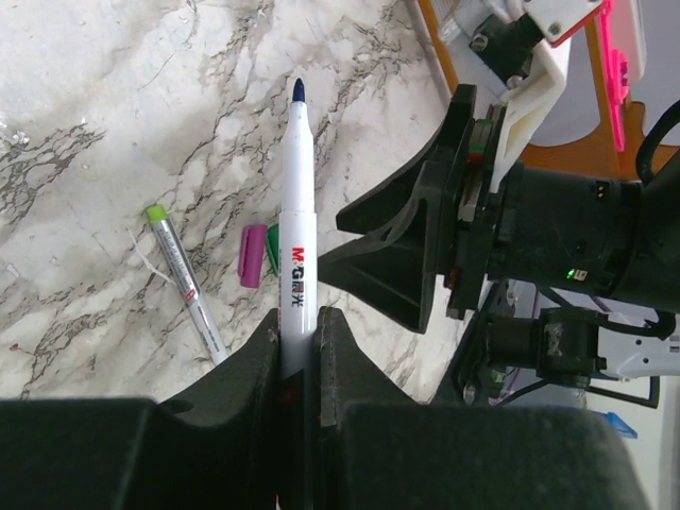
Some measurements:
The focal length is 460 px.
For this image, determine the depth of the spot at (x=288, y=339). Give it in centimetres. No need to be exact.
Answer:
About 11 cm.
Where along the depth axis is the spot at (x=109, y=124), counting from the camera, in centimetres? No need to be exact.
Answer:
About 23 cm.
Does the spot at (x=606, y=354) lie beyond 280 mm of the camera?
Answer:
Yes.
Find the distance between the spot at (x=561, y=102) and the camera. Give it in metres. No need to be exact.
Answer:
About 0.68 m.
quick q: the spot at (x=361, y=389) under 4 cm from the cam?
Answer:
No.
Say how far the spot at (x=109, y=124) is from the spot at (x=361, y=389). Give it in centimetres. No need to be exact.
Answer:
About 21 cm.
